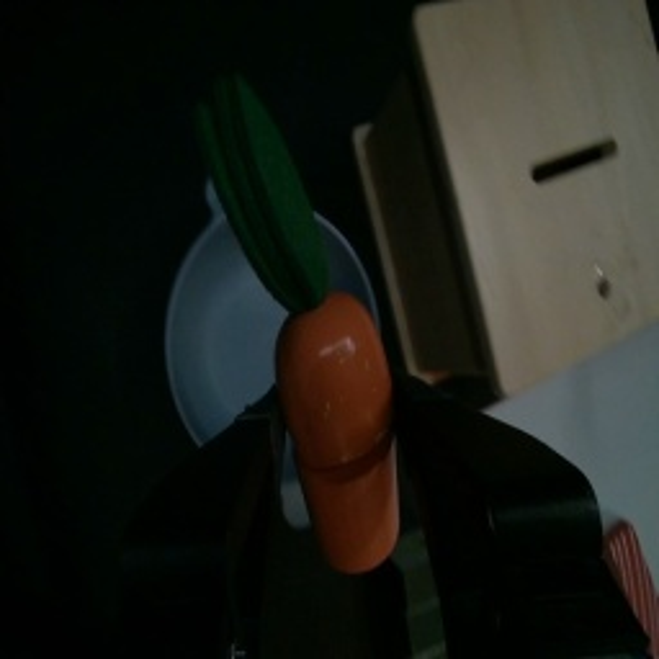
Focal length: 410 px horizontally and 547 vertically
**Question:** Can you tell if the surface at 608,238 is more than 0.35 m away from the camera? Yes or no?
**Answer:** No.

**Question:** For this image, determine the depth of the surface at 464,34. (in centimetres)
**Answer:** Roughly 19.6 cm from the viewpoint.

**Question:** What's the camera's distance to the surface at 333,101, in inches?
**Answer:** That's 10.9 in.

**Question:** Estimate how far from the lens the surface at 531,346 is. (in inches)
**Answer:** Roughly 7.4 in.

